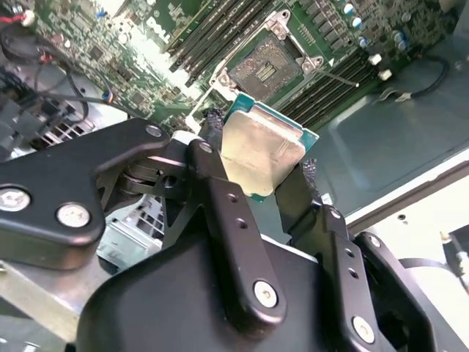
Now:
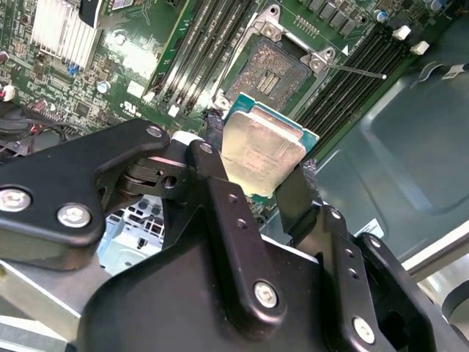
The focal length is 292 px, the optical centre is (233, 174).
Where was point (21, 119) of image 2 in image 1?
[33, 46]
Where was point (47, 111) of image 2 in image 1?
[60, 46]
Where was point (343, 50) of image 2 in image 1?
[329, 62]
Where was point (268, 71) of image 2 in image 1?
[268, 62]
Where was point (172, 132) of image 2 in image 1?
[173, 94]
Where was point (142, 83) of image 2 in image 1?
[159, 44]
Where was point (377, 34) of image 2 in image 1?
[357, 55]
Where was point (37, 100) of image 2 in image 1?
[54, 33]
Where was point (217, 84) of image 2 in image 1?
[223, 62]
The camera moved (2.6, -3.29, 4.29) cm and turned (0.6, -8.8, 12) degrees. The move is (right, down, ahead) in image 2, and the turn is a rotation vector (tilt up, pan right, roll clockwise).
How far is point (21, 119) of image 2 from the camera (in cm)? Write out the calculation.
Match in image 1: (33, 46)
Lens distortion: small
With the camera's turn undone = (33, 46) rotated by (-0.6, 8.8, -12) degrees = (74, 97)
Parallax in x = 74 - 21 = 53 px
Pixels from centre = 74 - 233 = -159 px
Depth = (focal length * move right - pixels from centre * move ahead) / parallax = (292 * 2.6 - (-159) * 4.29) / 53 = (759.2 - (-682.11)) / 53 = 1441.31 / 53 = 27.2 cm
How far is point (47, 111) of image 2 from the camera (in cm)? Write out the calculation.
Match in image 1: (60, 46)
Lens distortion: small
With the camera's turn undone = (60, 46) rotated by (-0.6, 8.8, -12) degrees = (96, 91)
Parallax in x = 96 - 47 = 49 px
Pixels from centre = 96 - 233 = -137 px
Depth = (focal length * move right - pixels from centre * move ahead) / parallax = (292 * 2.6 - (-137) * 4.29) / 49 = (759.2 - (-587.73)) / 49 = 1346.93 / 49 = 27.5 cm
